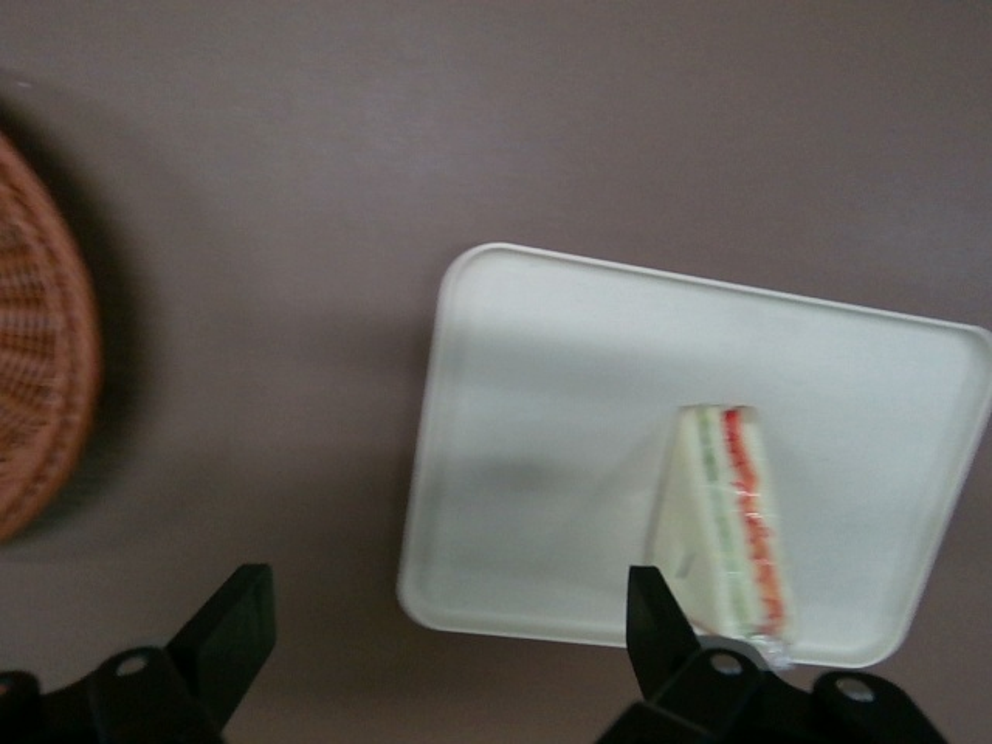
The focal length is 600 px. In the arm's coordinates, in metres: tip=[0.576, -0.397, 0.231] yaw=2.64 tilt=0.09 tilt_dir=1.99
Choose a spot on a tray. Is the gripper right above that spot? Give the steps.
Tray: at (560, 403)
Going straight down, the gripper lands at: (453, 385)
Error right in the picture ≈ 0.069 m
Error up in the picture ≈ -0.015 m
Picture right, in the arm's axes = (cos(yaw), sin(yaw)) = (cos(2.64), sin(2.64)) = (-0.877, 0.481)
Picture up, in the arm's axes = (-sin(yaw), cos(yaw)) = (-0.481, -0.877)
Move = error right × picture right + error up × picture up = 0.069 × (-0.877, 0.481) + (-0.015) × (-0.481, -0.877) = (-0.053, 0.046) m
Goal = tip + move = (0.576, -0.397) + (-0.053, 0.046) = (0.523, -0.351) m
Length of the move = √((-0.053)² + 0.046²) = 0.070 m
Lined up (within 0.02 m)? 0.070 ≥ 0.02, so no
